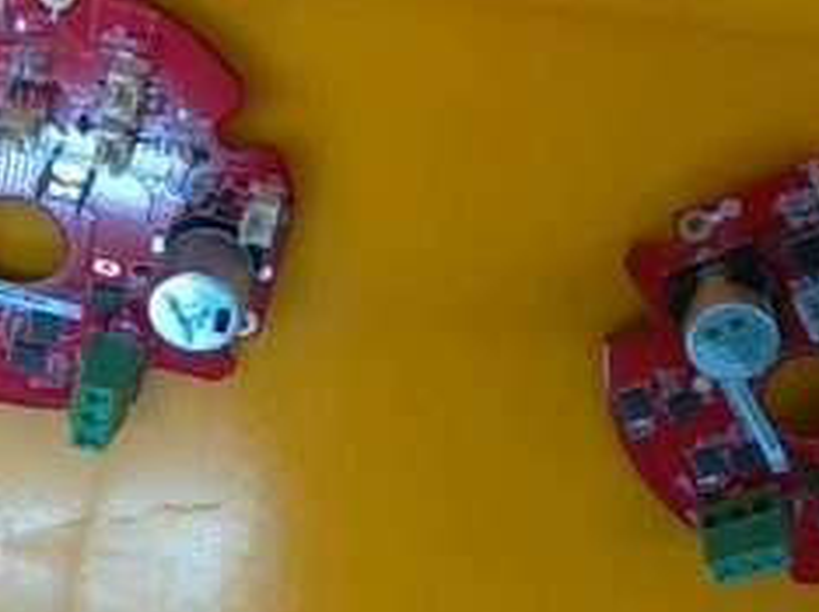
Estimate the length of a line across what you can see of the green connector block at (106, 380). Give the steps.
Physical size: about 2.0 cm
Edges: (90, 448), (118, 336)
Size in the image = sqrt((118 - 90)^2 + (448 - 336)^2) = 115 px
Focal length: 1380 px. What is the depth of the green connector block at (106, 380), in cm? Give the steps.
Depth = focal length * physical size / size in the image = 1380 * 2.0 / 115 = 24.0 cm
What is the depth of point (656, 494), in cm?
27.0
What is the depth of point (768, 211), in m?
0.243
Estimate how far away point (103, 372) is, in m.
0.246
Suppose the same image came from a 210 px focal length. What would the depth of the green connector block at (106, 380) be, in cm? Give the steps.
Depth = focal length * physical size / size in the image = 210 * 2.0 / 115 = 3.7 cm
